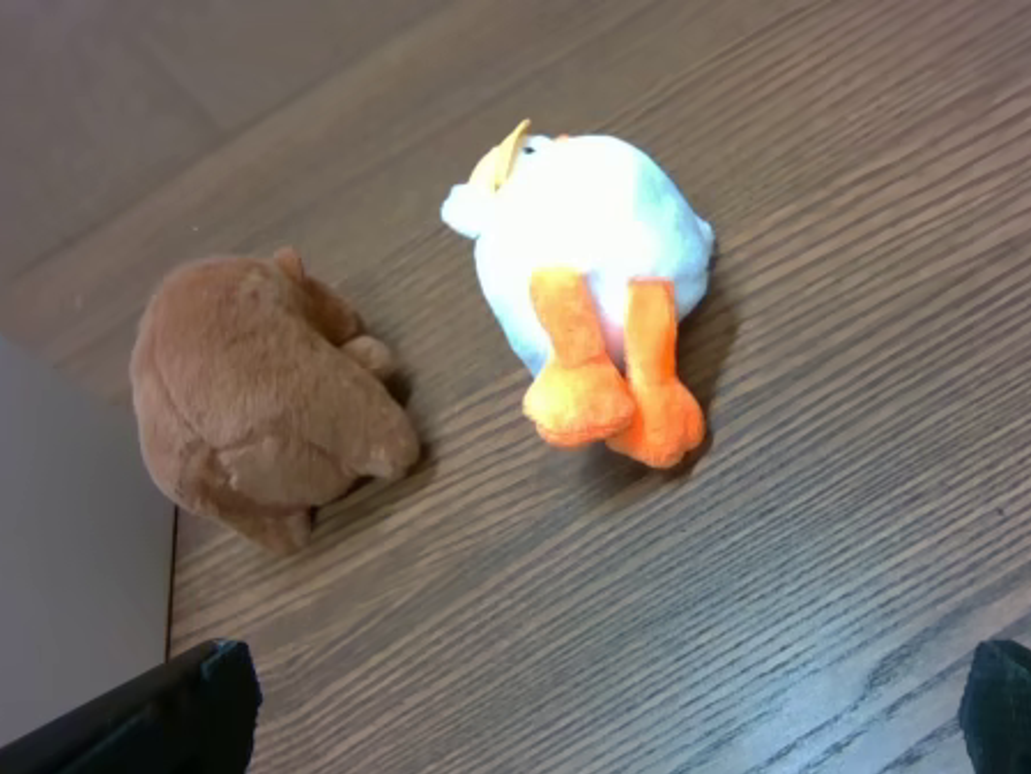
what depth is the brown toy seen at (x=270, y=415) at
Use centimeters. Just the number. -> 24.2
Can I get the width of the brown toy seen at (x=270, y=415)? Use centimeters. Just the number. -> 10.1
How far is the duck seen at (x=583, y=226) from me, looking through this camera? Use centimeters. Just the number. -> 22.7
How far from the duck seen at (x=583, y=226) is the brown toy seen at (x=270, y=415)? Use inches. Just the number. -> 4.7
